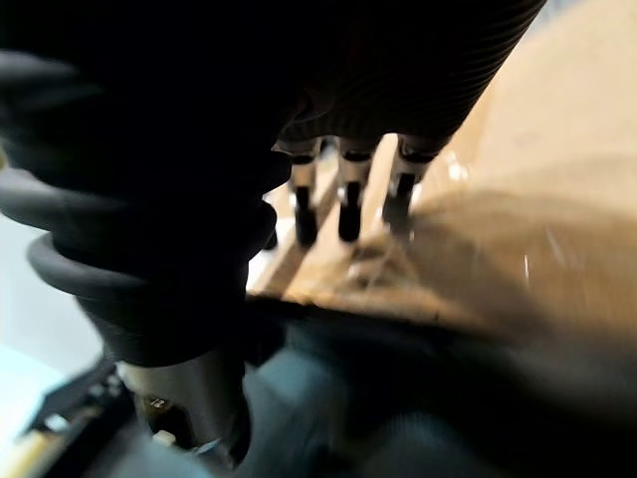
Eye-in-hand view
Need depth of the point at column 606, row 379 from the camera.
Approximately 3 inches.
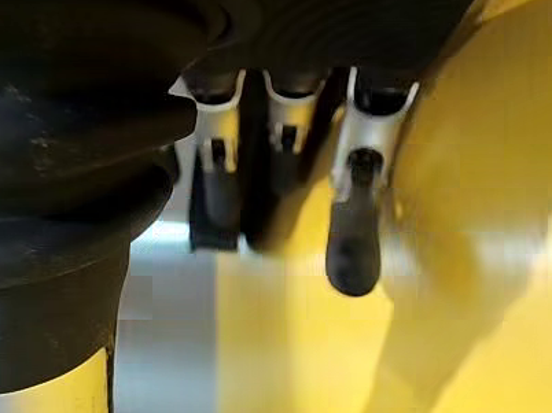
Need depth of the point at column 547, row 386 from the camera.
Approximately 3 inches.
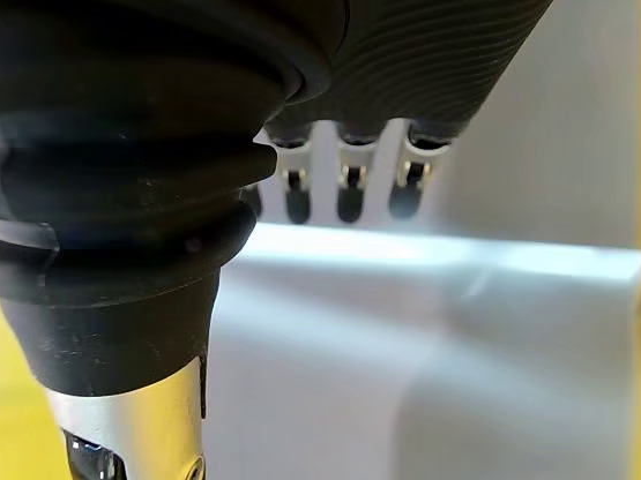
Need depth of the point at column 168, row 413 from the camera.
Approximately 3 inches.
